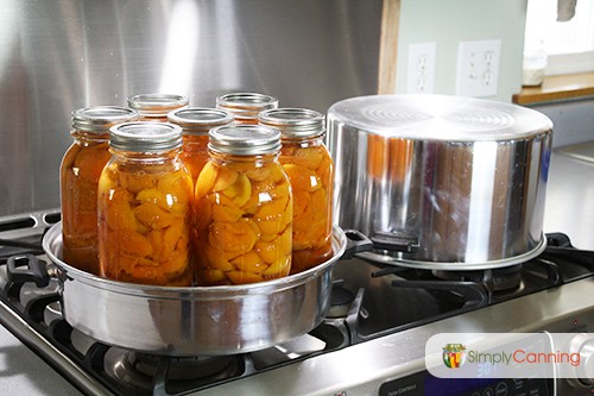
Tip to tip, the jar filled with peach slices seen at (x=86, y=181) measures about 0.18 m.
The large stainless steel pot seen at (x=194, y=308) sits 1.35 m from the camera.
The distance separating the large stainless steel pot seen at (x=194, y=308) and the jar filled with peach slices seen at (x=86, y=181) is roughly 0.19 m.
